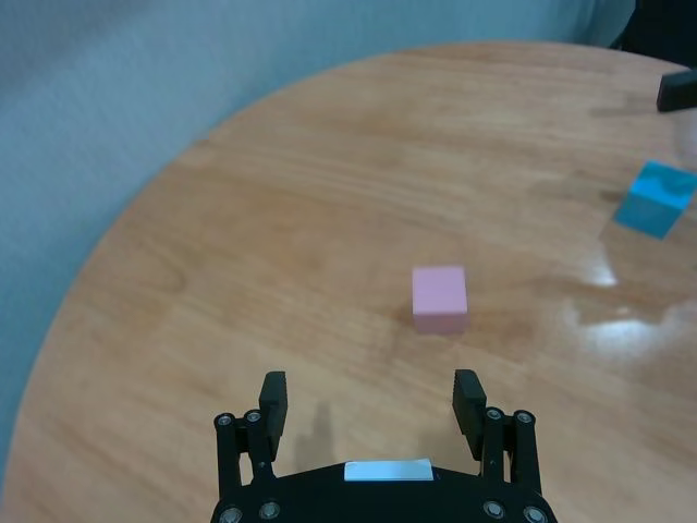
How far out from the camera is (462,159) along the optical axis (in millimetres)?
336

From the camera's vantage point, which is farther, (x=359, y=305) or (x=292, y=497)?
(x=359, y=305)

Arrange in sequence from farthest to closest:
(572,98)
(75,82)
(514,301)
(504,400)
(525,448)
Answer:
(572,98) → (75,82) → (514,301) → (504,400) → (525,448)

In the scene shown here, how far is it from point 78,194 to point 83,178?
0.049 feet

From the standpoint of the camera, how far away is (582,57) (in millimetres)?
370

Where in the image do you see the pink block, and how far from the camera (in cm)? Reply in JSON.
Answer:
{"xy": [438, 298], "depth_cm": 24.5}

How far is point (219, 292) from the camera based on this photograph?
0.32 m

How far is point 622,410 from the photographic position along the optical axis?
22.3 centimetres

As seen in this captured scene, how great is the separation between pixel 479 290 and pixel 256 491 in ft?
0.67

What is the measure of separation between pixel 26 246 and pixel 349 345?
0.28m

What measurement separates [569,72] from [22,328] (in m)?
0.53

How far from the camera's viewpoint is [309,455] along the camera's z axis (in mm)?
242

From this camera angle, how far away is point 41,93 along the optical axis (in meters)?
0.30

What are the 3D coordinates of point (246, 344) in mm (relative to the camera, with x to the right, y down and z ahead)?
(-65, 53, 289)

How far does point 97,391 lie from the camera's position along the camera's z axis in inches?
11.48

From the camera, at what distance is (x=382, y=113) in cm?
38.4

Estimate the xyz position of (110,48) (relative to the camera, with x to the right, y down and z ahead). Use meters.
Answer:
(-0.179, -0.167, 0.325)

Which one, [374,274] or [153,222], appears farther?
[153,222]
